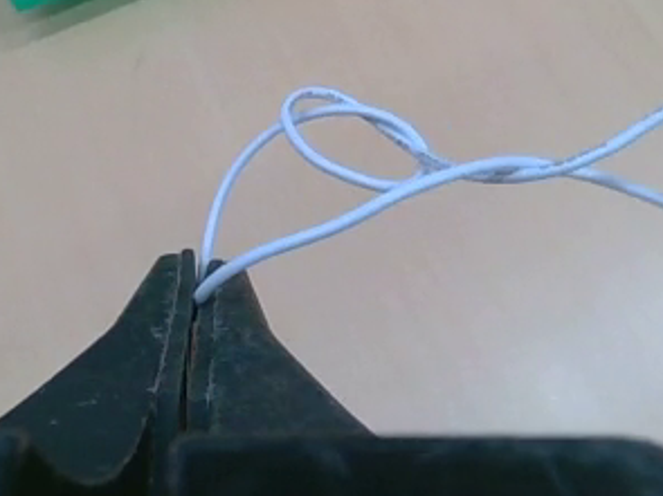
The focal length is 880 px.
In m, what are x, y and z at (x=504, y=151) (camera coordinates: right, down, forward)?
(0.073, -0.042, 0.381)

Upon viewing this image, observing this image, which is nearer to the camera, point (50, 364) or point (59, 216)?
point (50, 364)

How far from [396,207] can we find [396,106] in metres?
0.049

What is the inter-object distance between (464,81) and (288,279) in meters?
0.121

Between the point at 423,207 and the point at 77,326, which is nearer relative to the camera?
the point at 77,326

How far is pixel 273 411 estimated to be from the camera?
84 mm

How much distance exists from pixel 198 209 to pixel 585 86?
178mm

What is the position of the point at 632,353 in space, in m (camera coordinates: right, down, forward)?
(0.113, 0.039, 0.349)

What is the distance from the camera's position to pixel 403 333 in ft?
1.147

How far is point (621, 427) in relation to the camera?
0.339m

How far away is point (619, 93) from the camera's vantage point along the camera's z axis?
0.394 m

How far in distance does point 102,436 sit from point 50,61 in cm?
35.2

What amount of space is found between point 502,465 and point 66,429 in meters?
0.053

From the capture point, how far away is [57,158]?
0.375 metres

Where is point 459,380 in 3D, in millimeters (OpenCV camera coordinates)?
(47, 49, 343)

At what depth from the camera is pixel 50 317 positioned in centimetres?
34.7

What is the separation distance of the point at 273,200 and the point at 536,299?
0.368 ft

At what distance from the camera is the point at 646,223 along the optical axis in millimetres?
371

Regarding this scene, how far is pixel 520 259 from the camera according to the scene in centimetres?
36.3

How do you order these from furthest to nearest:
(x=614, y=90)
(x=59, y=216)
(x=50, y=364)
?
(x=614, y=90)
(x=59, y=216)
(x=50, y=364)

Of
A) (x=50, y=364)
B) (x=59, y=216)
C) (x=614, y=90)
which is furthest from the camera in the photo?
(x=614, y=90)

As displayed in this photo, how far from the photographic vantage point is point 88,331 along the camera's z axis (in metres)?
0.346

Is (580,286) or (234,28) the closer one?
(580,286)
